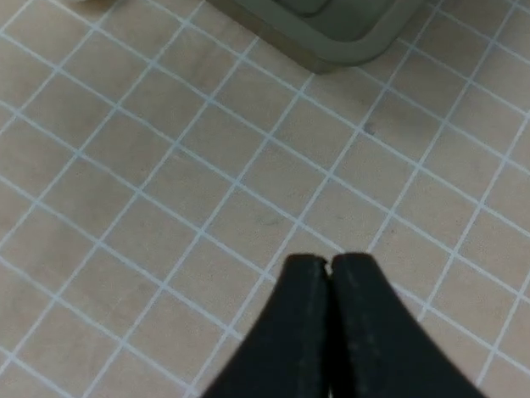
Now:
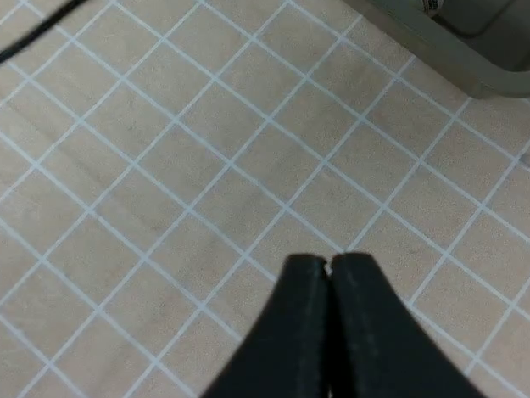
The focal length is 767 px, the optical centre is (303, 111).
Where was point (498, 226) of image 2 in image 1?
[344, 191]
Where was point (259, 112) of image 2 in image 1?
[107, 100]
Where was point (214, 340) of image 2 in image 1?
[71, 330]
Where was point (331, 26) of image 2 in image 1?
[175, 12]
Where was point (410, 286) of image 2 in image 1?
[265, 255]
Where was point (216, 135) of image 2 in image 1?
[63, 125]
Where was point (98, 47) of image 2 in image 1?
out of view
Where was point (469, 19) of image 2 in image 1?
out of view
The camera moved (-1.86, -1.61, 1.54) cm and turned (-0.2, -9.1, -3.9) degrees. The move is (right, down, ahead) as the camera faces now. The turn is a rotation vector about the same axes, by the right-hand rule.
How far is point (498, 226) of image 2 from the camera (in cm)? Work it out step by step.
In image 1: (344, 191)
Lens distortion: small
Without the rotation = (344, 191) rotated by (0.2, 9.1, 3.9) degrees = (463, 197)
Disparity in x = 463 - 498 = -35 px
Pixels from centre = 463 - 303 = 160 px
Depth = (focal length × move right - pixels from centre × move ahead) / disparity = (767 × (-1.86) - 160 × 1.54) / (-35) = (-1426.62 - 246.4) / (-35) = -1673.02 / (-35) = 47.8 cm
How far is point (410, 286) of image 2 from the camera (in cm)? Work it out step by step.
In image 1: (265, 255)
Lens distortion: small
Without the rotation = (265, 255) rotated by (0.2, 9.1, 3.9) degrees = (377, 254)
Disparity in x = 377 - 410 = -33 px
Pixels from centre = 377 - 303 = 74 px
Depth = (focal length × move right - pixels from centre × move ahead) / disparity = (767 × (-1.86) - 74 × 1.54) / (-33) = (-1426.62 - 113.96) / (-33) = -1540.58 / (-33) = 46.7 cm
